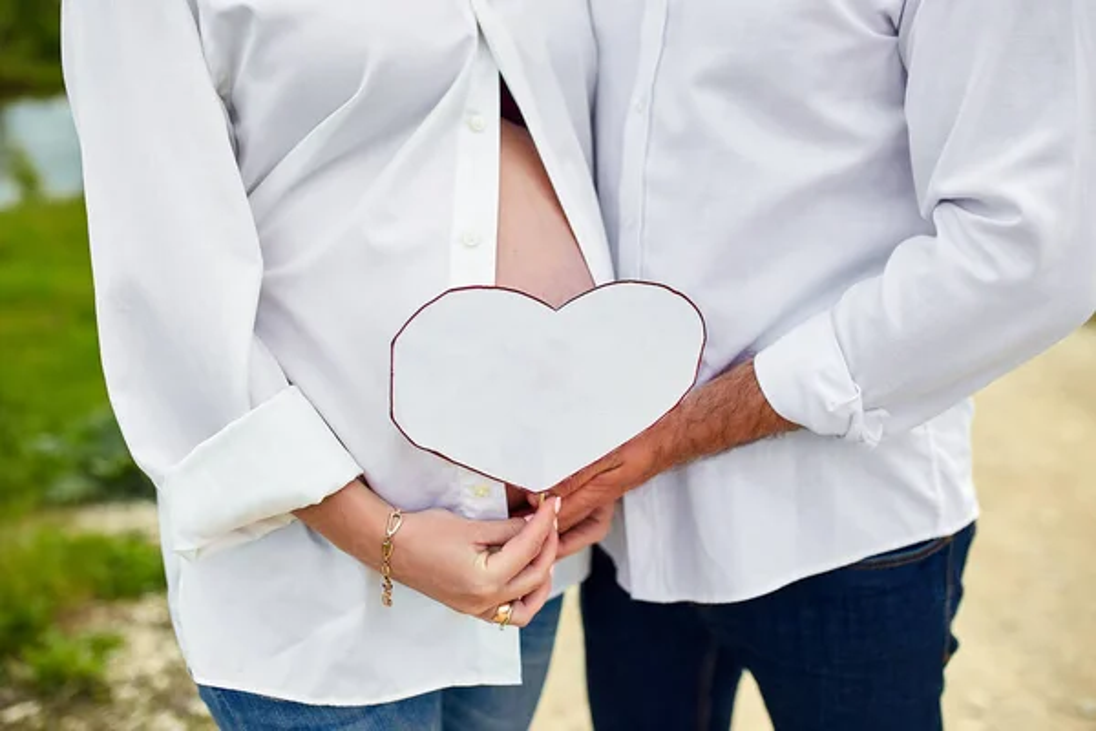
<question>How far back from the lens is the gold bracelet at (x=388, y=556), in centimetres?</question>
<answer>Roughly 133.0 centimetres</answer>
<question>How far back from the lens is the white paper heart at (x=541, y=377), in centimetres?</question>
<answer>Roughly 129.3 centimetres</answer>
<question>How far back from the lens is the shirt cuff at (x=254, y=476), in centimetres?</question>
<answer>Roughly 129.9 centimetres</answer>
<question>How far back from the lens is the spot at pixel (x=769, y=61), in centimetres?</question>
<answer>Roughly 133.6 centimetres</answer>
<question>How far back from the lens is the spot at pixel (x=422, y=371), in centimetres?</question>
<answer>Roughly 128.7 centimetres</answer>
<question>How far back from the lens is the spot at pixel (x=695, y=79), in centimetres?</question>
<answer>Roughly 136.0 centimetres</answer>
